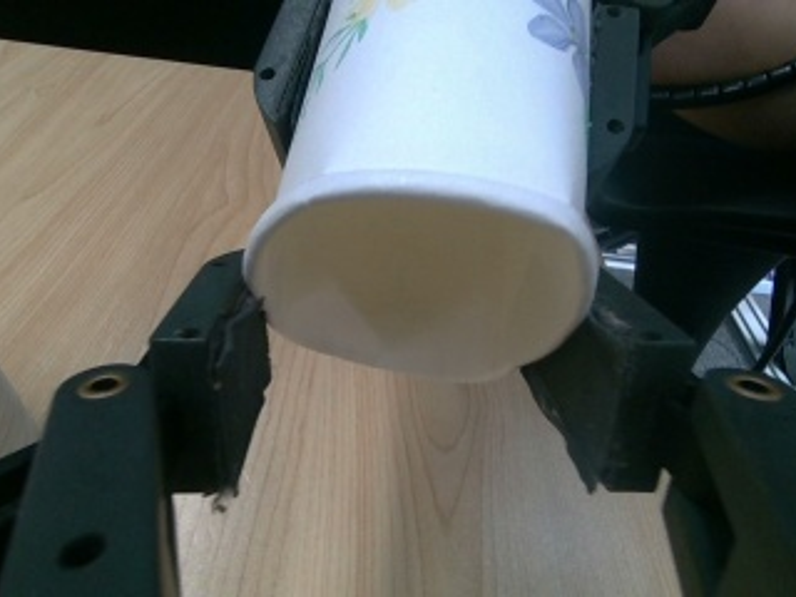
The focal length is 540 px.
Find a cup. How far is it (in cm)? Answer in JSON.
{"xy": [419, 267], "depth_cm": 8.0}
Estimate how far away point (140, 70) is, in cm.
43.4
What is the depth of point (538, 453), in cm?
21.9
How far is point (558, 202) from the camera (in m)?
0.07
